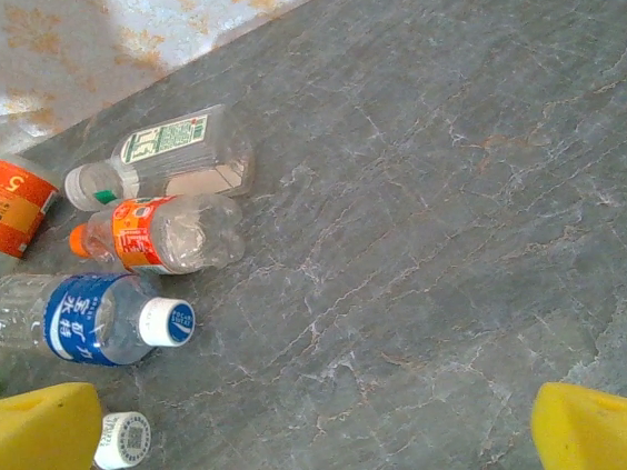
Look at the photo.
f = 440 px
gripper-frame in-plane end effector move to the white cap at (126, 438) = 108mm to the left and 137mm down
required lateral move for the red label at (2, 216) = left
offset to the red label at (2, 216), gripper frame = 279mm to the left, 76mm down and 286mm forward
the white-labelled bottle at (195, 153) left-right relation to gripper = left
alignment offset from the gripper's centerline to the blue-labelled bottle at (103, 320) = 132mm to the left and 91mm down
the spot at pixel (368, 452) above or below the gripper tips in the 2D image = below
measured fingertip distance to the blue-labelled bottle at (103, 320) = 221mm
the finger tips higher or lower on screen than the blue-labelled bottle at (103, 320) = lower
